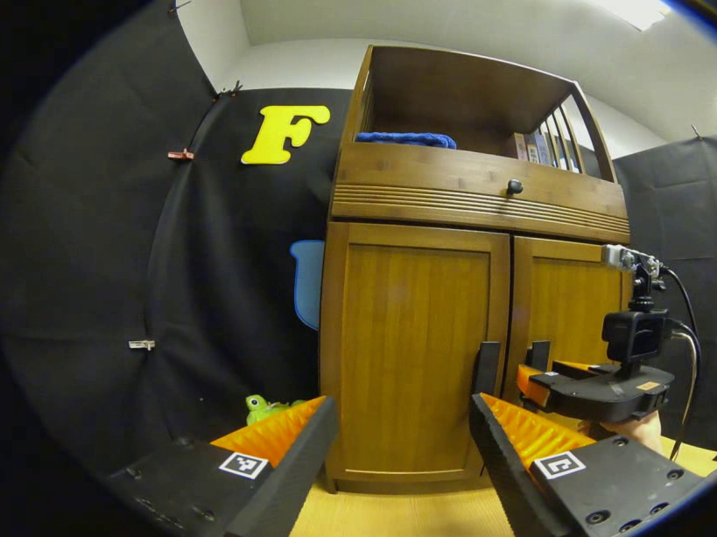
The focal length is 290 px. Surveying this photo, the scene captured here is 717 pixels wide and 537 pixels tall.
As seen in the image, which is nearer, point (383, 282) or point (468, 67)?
point (383, 282)

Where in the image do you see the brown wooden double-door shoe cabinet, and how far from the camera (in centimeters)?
(471, 300), 38.8 centimeters

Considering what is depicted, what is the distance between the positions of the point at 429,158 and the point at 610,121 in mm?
2339

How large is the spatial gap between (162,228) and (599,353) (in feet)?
4.02

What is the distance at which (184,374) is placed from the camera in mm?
759

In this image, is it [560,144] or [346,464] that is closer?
[346,464]

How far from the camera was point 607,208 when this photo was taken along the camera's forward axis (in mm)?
363

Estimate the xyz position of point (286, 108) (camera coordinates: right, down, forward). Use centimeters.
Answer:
(-31.8, -72.1, 93.8)

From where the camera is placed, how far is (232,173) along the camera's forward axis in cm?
87.6

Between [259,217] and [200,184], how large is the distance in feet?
0.94

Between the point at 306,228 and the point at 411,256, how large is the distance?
21.43 inches

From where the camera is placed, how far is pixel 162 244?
0.77 meters

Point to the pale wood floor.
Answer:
[404,532]

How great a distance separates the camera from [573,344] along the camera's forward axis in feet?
1.16

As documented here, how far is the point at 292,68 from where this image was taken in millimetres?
1044

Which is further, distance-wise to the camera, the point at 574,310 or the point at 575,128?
the point at 575,128

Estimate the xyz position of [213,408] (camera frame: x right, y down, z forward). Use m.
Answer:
(-0.537, 0.550, 0.780)

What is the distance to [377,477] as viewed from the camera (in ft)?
1.23

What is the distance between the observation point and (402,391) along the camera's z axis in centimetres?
38.5
